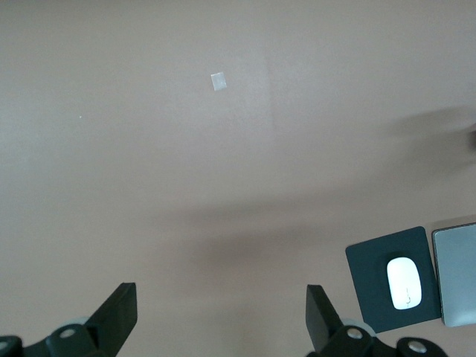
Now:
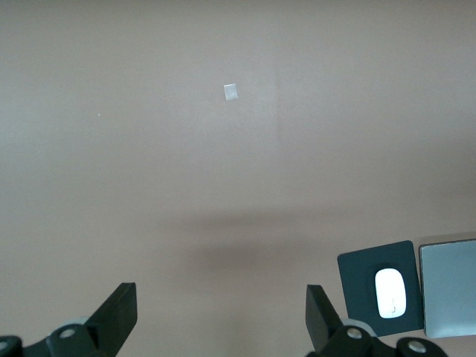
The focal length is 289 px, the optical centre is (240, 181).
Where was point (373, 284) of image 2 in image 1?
[385, 275]
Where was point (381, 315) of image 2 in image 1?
[396, 307]
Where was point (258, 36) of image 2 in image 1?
[244, 18]
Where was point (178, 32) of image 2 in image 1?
[157, 20]
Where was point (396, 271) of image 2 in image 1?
[409, 259]
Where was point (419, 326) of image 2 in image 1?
[437, 316]
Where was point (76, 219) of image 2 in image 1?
[68, 228]
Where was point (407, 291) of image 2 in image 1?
[421, 280]
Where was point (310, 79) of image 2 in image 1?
[303, 60]
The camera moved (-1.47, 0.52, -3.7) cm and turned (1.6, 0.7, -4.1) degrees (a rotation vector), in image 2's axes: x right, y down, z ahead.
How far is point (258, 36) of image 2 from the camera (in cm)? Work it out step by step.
Same point in image 1: (244, 18)
Lens distortion: small
Corrected for the turn = (244, 18) rotated by (-1.6, -0.7, 4.1) degrees = (252, 29)
Parallax in y = 29 - 36 = -7 px, too small to triangulate
Depth ≈ 56.4 cm
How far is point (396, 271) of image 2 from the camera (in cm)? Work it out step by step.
Same point in image 1: (409, 259)
Lens distortion: small
Corrected for the turn = (409, 259) rotated by (-1.6, -0.7, 4.1) degrees = (399, 279)
Parallax in y = 279 - 271 = 8 px, too small to triangulate
Depth ≈ 60.8 cm
